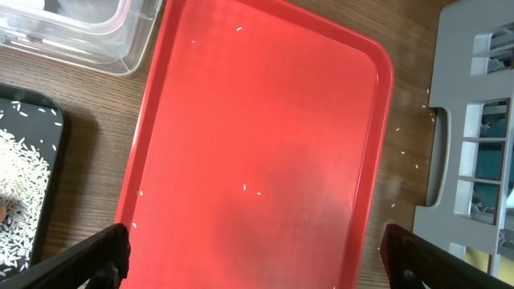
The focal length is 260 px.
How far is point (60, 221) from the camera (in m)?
0.250
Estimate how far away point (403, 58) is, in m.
0.382
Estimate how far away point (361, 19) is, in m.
0.358
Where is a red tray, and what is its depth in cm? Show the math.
Pixel: (245, 201)
Endpoints: (136, 132), (375, 176)
Size in pixels = sqrt((375 - 136)^2 + (176 - 132)^2) = 243 px
Real size: about 29.7 cm
Depth = focal length * real size / size in pixels = 260 * 29.7 / 243 = 31.8 cm
